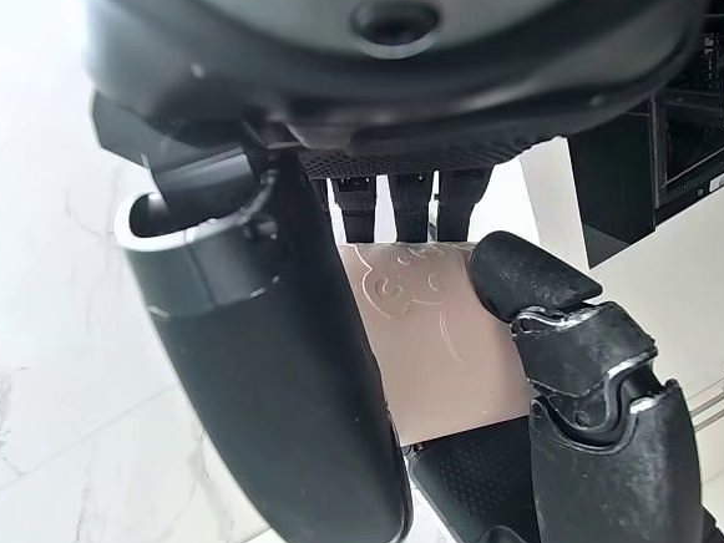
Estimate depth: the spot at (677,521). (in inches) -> 4
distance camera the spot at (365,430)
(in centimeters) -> 8
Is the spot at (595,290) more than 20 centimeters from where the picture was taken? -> No.
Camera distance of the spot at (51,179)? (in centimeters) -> 46
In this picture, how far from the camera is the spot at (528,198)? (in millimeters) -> 298
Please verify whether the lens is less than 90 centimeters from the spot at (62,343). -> Yes.
